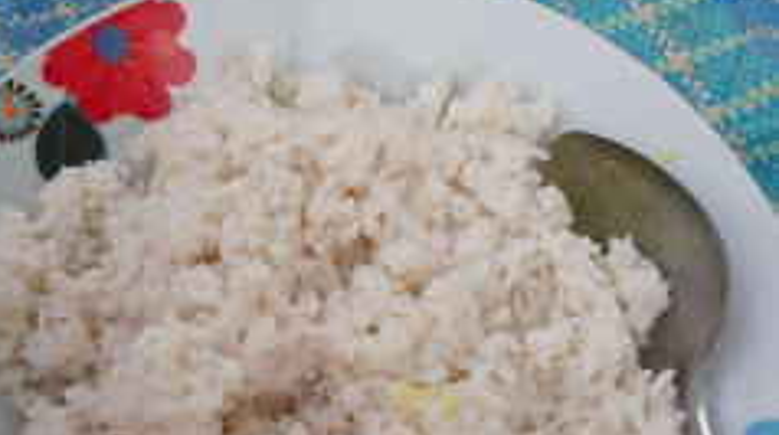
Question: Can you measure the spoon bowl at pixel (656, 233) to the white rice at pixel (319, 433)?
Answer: 10.5 cm

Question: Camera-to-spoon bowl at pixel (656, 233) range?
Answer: 45.9 cm

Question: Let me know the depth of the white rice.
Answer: 43.1 cm

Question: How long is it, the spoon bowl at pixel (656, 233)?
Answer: 6.5 cm

